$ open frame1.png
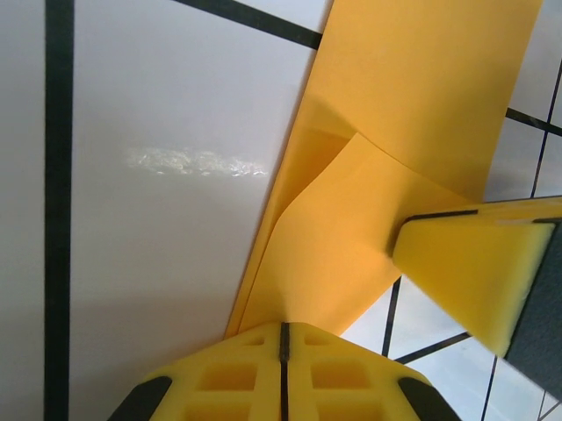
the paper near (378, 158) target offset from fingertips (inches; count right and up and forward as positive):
(1.1, 1.6, 1.2)
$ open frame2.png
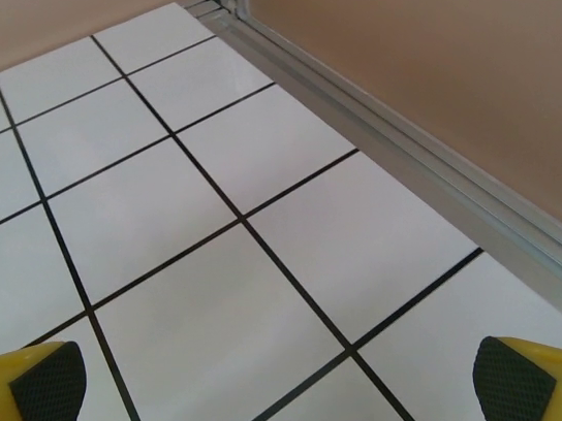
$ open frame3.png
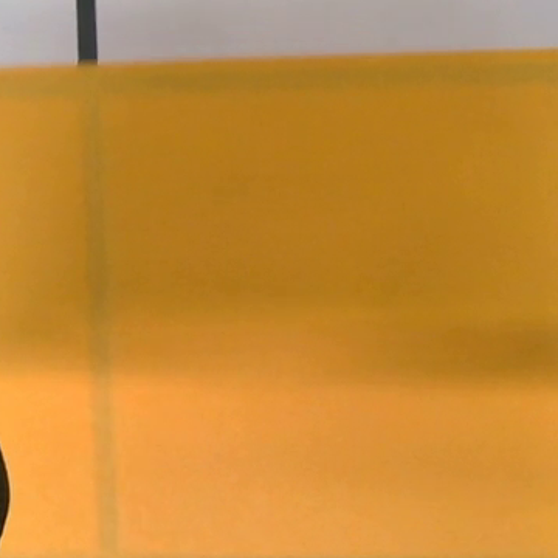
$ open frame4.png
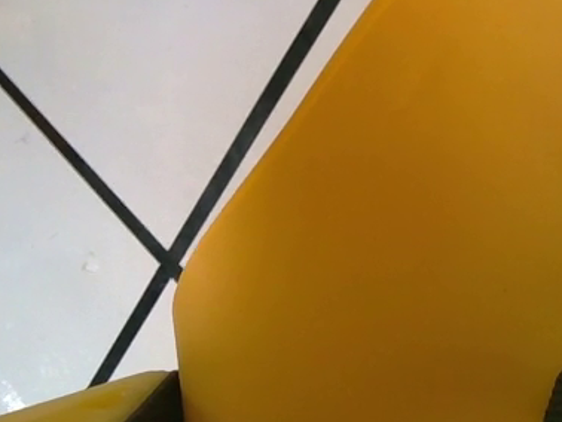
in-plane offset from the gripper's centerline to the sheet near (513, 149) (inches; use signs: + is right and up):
(0.8, 1.4)
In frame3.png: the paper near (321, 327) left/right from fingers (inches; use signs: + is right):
0.3
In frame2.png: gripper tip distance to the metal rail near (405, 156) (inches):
8.2
